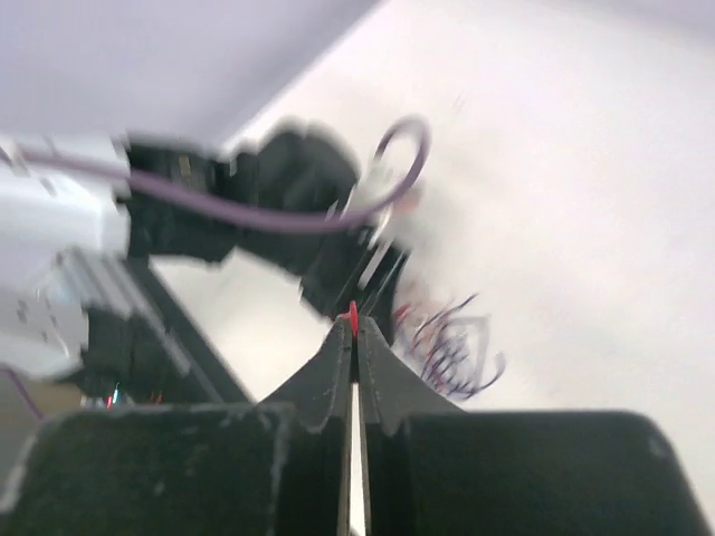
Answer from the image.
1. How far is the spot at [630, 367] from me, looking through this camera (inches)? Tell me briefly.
Along the camera's viewing axis, the spot at [630, 367] is 16.4 in out.
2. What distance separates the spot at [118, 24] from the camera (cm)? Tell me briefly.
From the viewpoint of this photo, the spot at [118, 24] is 57.6 cm away.
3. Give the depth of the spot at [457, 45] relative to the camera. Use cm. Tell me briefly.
Along the camera's viewing axis, the spot at [457, 45] is 66.6 cm out.
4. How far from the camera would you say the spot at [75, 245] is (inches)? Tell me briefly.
The spot at [75, 245] lies at roughly 11.0 in from the camera.
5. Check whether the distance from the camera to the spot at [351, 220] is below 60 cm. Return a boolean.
true
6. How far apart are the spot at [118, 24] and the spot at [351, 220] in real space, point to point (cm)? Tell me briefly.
The spot at [118, 24] and the spot at [351, 220] sit about 47.4 cm from each other.
